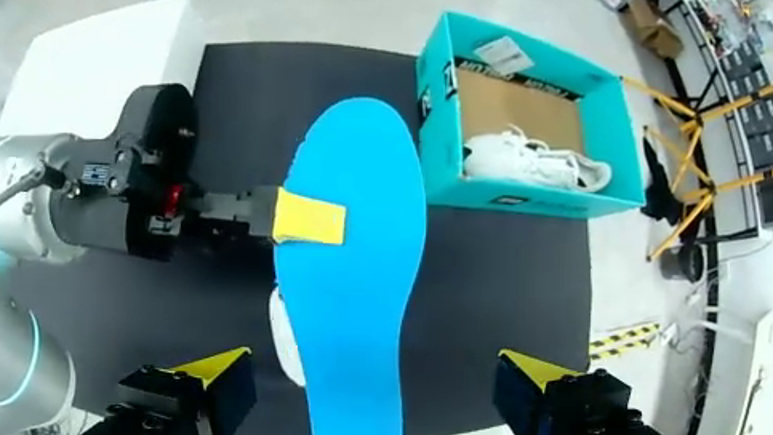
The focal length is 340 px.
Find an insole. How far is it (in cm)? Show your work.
Pixel: (344, 291)
Opposite edges: (279, 282), (408, 297)
Apparent size = sqrt((408 - 279)**2 + (297 - 282)**2) = 130 px
Actual size ~ 7.5 cm
Distance from the camera = focal length * actual size / apparent size = 340 * 7.5 / 130 = 19.6 cm
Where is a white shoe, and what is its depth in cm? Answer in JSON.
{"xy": [511, 155], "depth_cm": 51.1}
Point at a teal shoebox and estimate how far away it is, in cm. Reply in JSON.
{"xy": [490, 79], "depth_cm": 60.8}
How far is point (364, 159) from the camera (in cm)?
20.2
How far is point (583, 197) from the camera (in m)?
0.46
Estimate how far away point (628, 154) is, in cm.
51.2
